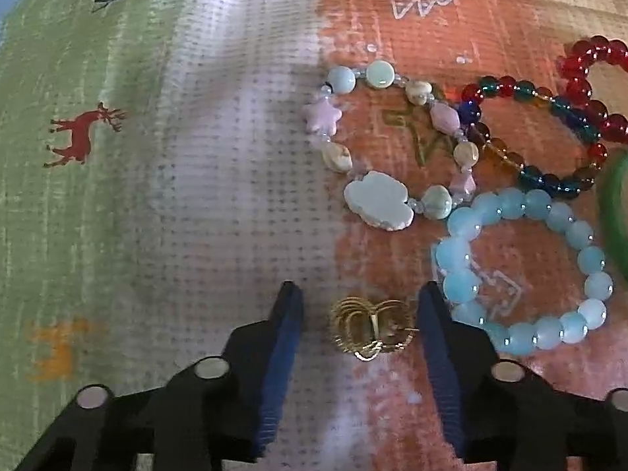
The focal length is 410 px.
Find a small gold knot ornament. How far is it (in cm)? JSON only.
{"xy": [365, 328], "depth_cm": 12.1}
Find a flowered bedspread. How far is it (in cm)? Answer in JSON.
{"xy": [75, 176], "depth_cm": 12.5}
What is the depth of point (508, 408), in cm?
6.9
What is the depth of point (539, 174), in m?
0.147
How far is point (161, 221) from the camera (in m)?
0.124
